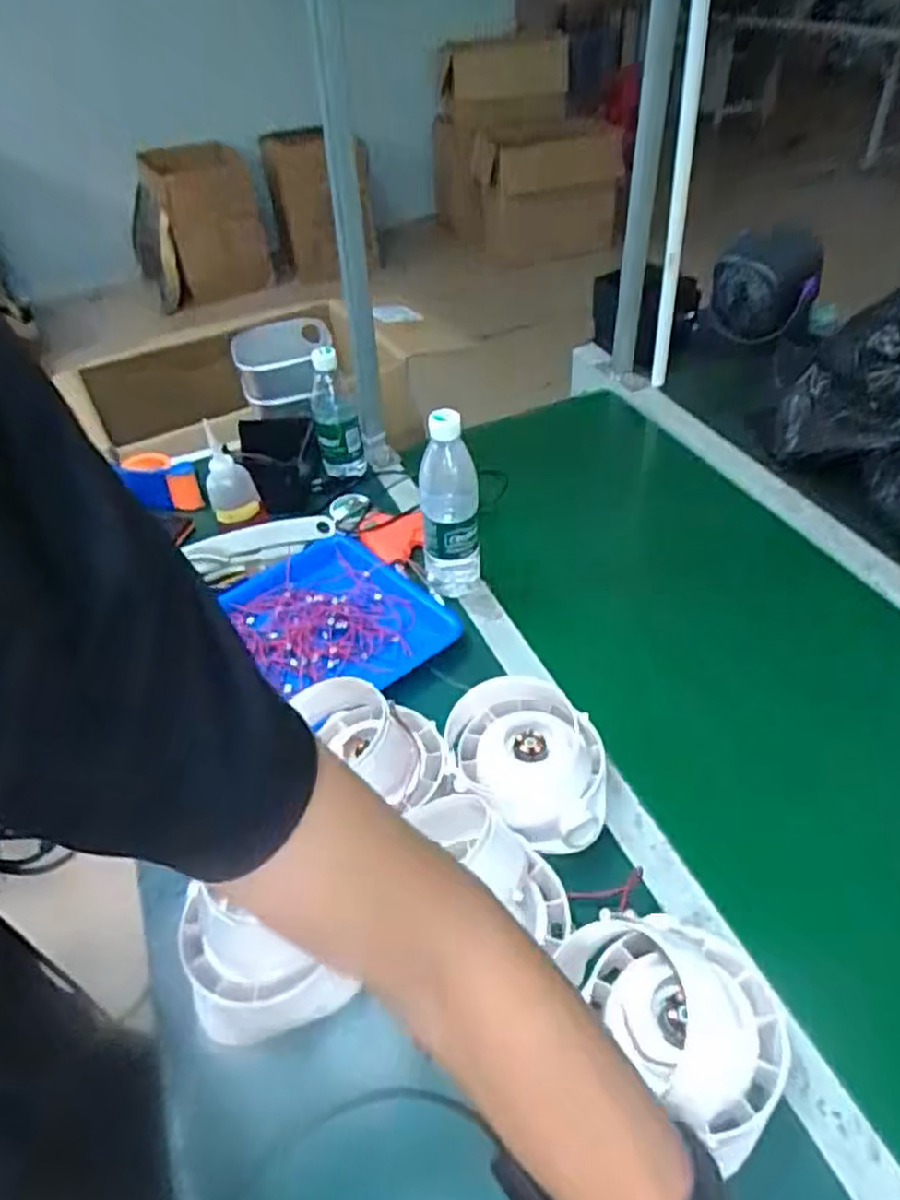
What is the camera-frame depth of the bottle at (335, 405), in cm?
106.7
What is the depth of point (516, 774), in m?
0.632
